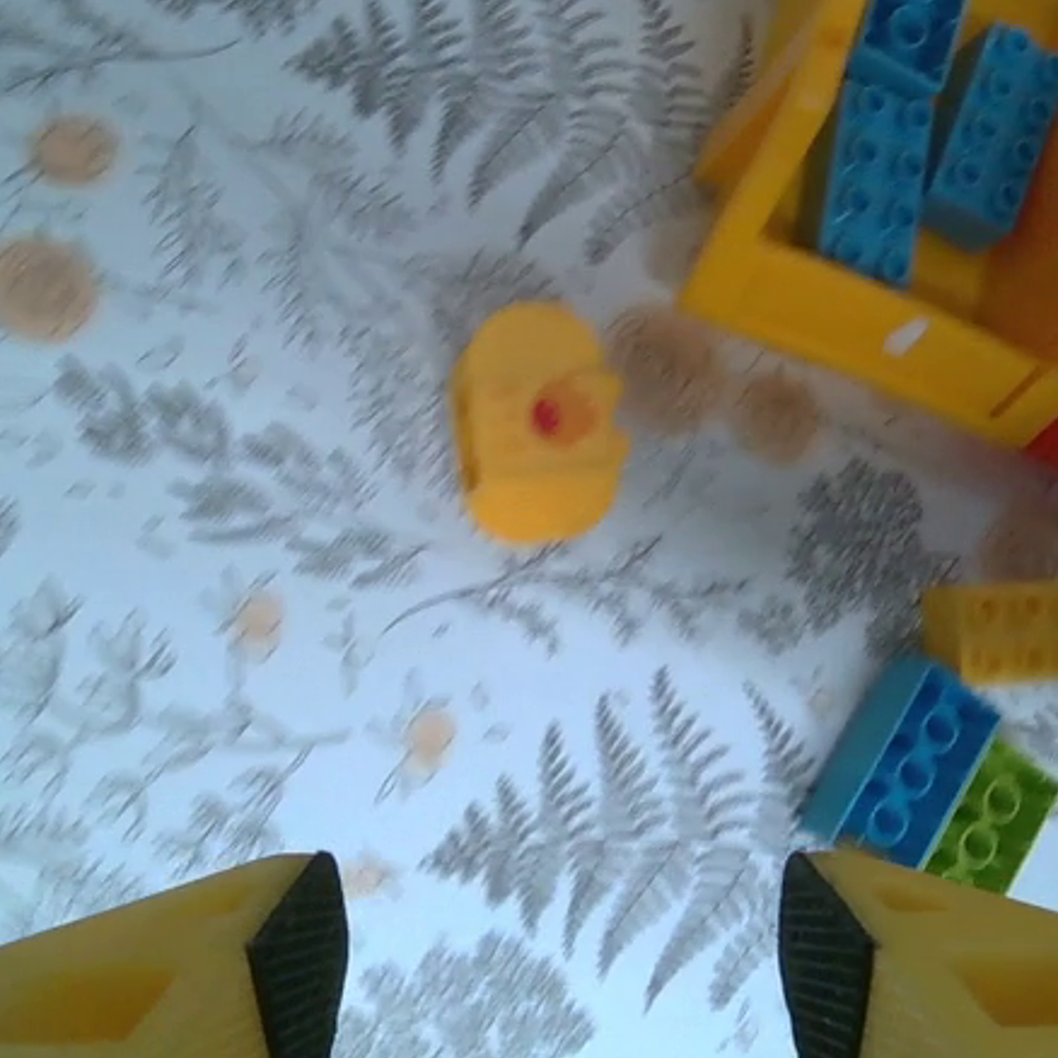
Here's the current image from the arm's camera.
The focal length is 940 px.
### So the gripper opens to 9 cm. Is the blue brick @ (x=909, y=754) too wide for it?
no

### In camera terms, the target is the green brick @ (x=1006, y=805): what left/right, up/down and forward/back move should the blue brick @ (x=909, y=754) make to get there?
3.6 cm to the right, 1.9 cm down, 1.2 cm forward

